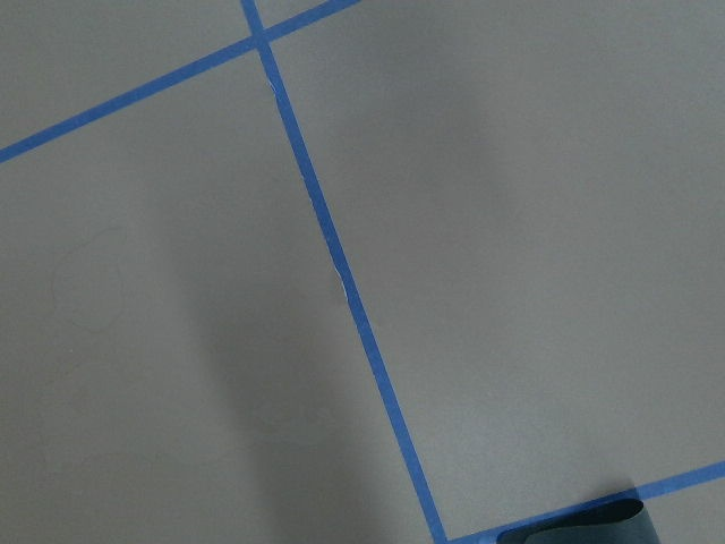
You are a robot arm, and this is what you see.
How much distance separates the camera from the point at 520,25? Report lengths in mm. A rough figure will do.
About 363 millimetres

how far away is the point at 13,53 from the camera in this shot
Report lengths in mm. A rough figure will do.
About 419 millimetres

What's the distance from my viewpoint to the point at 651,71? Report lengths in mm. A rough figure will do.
About 352 millimetres

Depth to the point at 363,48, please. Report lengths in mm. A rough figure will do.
About 379 millimetres

